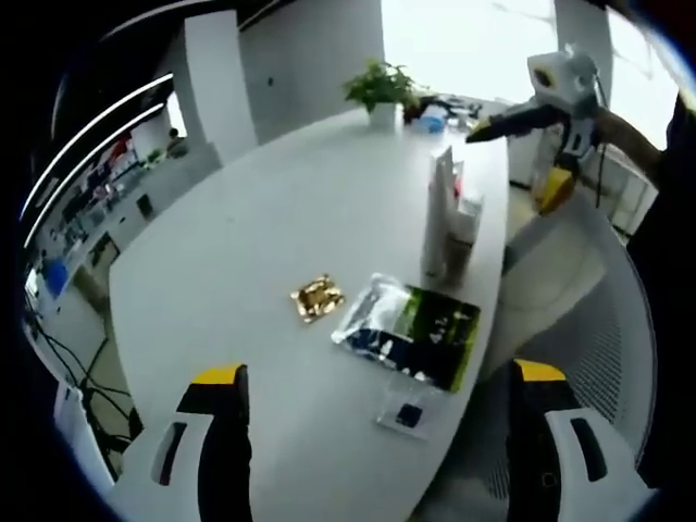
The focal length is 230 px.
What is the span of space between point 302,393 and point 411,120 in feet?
3.85

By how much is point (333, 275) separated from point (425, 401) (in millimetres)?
215

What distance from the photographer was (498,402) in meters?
0.20

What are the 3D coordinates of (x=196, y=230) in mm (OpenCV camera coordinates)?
(-471, -103, 493)

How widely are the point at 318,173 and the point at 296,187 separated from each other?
8.9 cm

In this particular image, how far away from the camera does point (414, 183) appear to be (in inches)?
20.43

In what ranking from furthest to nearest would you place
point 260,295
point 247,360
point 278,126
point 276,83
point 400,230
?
point 278,126
point 276,83
point 400,230
point 260,295
point 247,360

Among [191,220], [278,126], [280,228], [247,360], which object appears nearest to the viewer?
[247,360]

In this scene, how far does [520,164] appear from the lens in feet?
5.60

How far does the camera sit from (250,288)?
33.5 cm

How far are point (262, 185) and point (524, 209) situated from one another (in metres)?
1.98

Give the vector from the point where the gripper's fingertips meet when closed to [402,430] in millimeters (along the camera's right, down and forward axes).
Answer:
(36, 111, 63)

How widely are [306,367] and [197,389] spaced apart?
193mm

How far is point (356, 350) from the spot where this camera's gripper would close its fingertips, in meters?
0.14

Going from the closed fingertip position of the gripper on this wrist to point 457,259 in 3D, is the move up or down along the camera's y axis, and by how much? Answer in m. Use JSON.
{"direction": "up", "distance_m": 0.060}

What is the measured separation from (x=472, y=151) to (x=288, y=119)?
2711 millimetres

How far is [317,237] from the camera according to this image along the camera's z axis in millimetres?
404

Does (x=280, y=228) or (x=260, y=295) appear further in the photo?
(x=280, y=228)

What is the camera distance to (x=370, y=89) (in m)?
0.81

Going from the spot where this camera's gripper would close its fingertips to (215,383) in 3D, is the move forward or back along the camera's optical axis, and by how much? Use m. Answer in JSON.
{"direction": "back", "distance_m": 0.053}

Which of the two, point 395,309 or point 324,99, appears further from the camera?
point 324,99

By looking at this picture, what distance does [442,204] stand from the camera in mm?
203

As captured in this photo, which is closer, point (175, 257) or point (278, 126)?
point (175, 257)

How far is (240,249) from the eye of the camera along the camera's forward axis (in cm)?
40.5

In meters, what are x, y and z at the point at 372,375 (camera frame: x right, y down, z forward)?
(0.004, 0.118, 0.233)

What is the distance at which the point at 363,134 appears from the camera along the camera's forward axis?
88.7 cm

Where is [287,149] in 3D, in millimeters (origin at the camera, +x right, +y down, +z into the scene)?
(-355, -514, 866)
